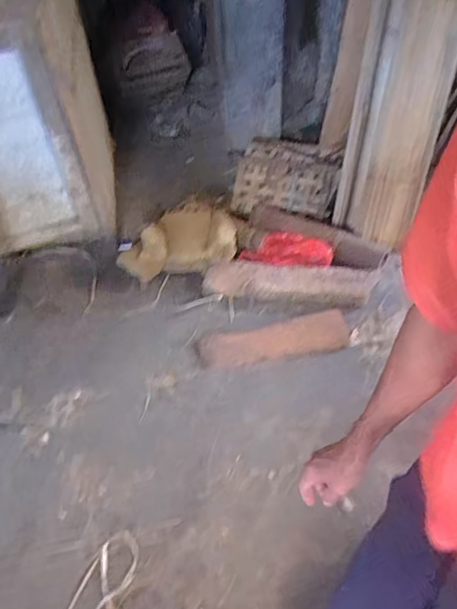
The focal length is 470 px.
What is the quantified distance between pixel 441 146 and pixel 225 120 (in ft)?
2.701

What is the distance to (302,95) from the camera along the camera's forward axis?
2.210 metres

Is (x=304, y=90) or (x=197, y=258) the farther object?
(x=304, y=90)

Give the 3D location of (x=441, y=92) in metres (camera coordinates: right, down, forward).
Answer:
(0.652, -0.648, 1.435)

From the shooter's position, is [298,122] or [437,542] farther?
[298,122]

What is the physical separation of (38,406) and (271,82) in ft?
4.997

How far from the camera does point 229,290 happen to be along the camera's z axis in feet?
4.870

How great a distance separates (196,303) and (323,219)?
1.839 feet

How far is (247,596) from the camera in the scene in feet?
3.230

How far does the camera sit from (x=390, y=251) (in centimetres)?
154.8

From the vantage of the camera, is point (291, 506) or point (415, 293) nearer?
point (415, 293)

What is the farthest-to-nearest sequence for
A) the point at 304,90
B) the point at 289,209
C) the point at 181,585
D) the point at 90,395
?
the point at 304,90 > the point at 289,209 > the point at 90,395 > the point at 181,585

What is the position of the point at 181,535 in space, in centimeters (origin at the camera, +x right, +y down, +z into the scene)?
(-10.9, 53.2, 107.0)

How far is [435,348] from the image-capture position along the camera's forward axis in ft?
1.487

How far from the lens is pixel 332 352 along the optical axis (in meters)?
1.354

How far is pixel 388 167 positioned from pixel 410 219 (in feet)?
0.604

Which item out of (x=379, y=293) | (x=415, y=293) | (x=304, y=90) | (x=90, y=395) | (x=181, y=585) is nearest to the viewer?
(x=415, y=293)

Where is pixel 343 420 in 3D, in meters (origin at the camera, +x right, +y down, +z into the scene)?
(0.303, 0.306, 1.219)

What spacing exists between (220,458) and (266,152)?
115.7 centimetres

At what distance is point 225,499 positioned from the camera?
1.120 meters

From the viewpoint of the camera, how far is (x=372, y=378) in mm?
1293

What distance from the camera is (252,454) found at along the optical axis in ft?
3.888

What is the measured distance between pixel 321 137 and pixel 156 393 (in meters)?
1.176
